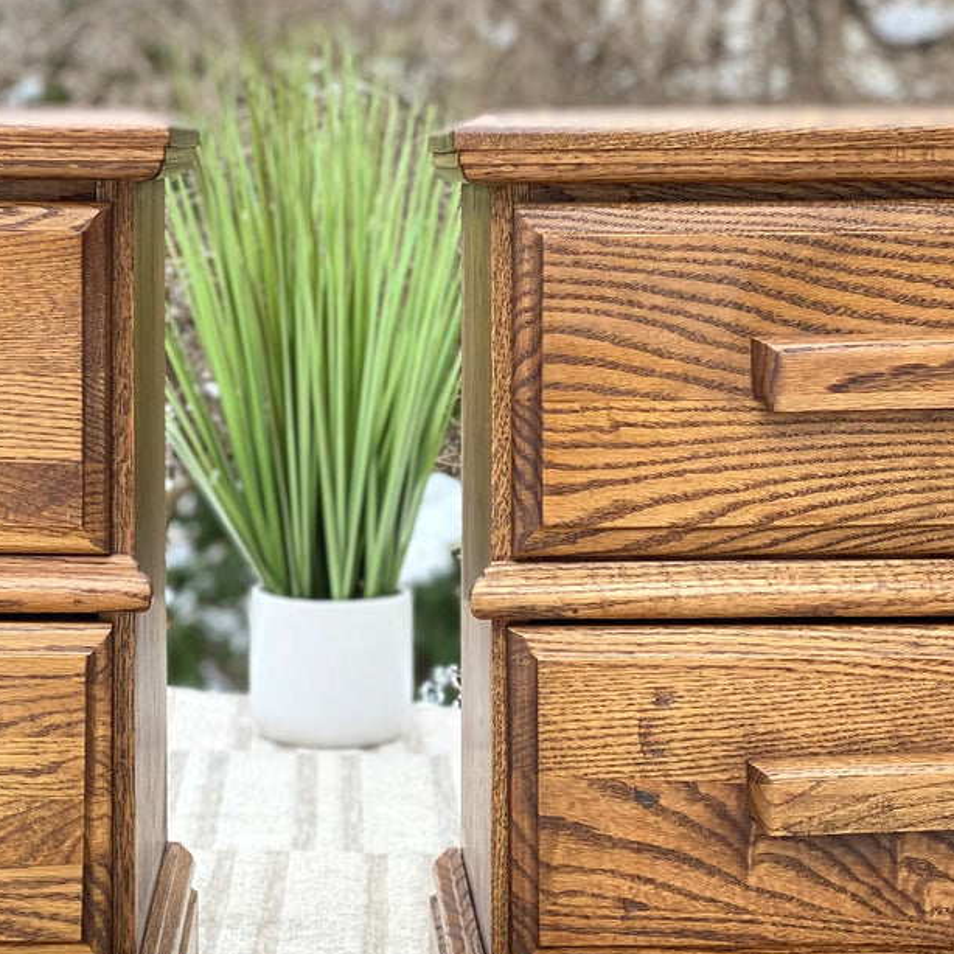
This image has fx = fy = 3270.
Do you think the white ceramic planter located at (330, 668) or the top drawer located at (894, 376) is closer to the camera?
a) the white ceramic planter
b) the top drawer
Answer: b) the top drawer
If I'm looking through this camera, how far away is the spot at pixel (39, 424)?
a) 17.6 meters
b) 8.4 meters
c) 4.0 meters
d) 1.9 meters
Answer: d) 1.9 meters
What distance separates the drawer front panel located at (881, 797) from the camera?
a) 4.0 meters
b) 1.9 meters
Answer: b) 1.9 meters
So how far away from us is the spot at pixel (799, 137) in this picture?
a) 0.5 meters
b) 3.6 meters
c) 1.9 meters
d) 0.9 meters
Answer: c) 1.9 meters
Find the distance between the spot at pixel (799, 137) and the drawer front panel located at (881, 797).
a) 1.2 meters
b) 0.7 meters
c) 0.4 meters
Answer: c) 0.4 meters
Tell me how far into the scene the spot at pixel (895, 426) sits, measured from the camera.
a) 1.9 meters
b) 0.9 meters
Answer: a) 1.9 meters
